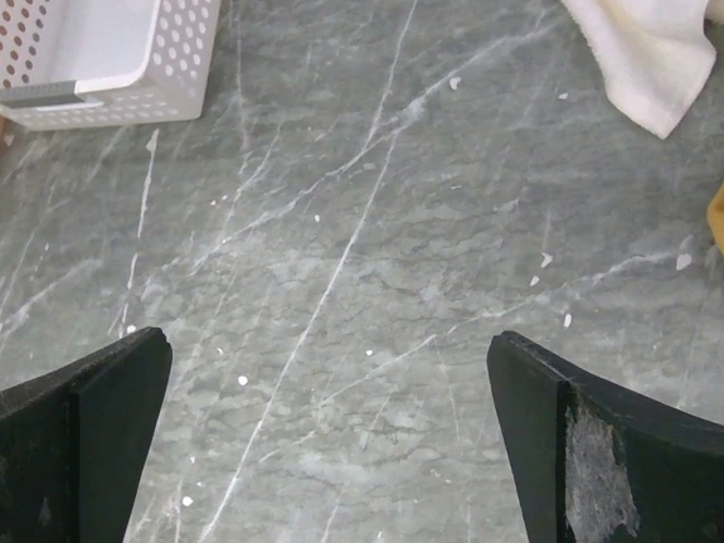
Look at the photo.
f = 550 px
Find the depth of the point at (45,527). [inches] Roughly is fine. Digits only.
3
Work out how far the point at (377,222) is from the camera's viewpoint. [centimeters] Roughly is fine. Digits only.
39
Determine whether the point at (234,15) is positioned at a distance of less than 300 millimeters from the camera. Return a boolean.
False
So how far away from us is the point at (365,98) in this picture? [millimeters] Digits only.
420
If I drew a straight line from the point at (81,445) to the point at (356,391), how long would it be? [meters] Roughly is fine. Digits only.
0.28
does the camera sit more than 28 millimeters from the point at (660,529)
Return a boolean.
True
